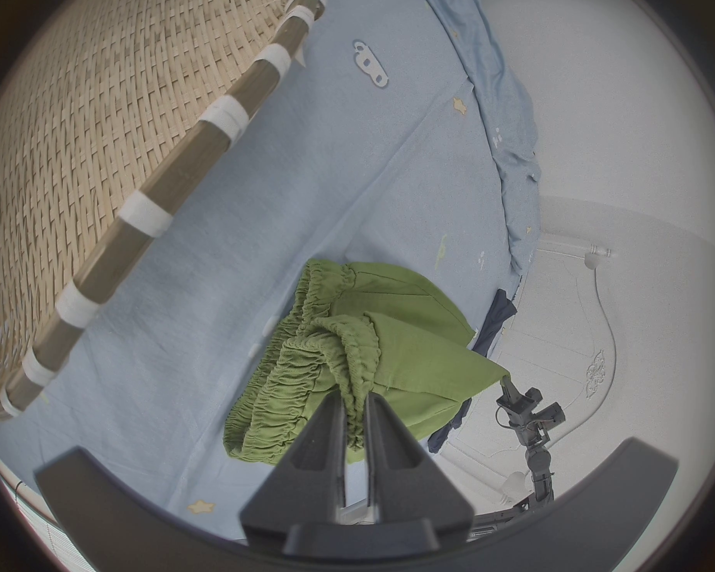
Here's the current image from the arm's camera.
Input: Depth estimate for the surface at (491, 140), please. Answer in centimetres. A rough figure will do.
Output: 32 cm.
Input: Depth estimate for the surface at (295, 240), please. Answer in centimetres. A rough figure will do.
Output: 13 cm.
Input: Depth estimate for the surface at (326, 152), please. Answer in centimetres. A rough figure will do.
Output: 13 cm.
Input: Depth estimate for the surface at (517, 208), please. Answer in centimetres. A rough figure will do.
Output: 47 cm.
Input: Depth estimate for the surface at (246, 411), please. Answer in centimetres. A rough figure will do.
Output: 12 cm.
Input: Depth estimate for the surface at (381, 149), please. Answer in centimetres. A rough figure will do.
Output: 16 cm.
